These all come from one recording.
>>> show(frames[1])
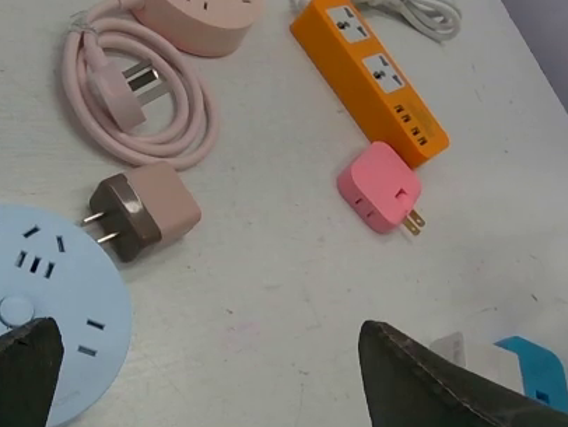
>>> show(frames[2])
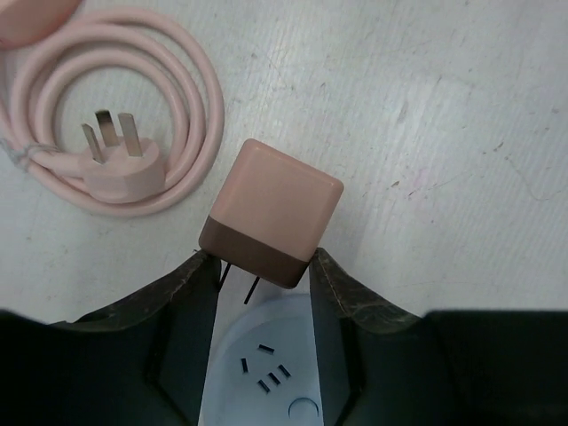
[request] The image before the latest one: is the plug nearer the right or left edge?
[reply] Left
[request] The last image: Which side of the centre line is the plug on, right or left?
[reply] Left
